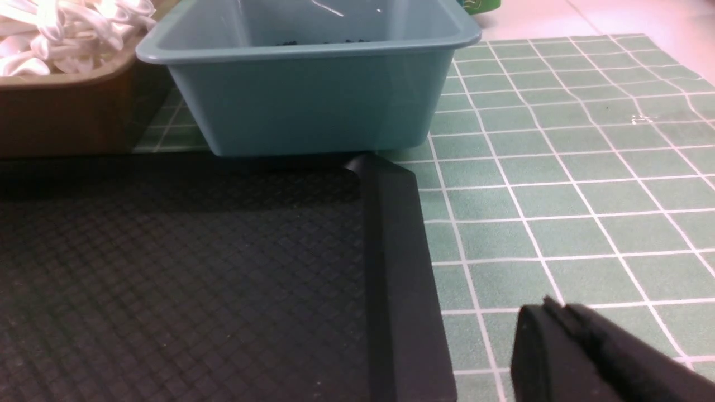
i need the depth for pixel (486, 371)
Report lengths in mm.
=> 263 mm
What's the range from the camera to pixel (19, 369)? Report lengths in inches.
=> 10.4 in
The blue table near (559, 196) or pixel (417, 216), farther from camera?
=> the blue table near (559, 196)
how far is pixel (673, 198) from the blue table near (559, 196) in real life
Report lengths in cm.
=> 8.0 cm
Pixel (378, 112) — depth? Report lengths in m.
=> 0.370 m
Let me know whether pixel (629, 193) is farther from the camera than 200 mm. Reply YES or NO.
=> YES
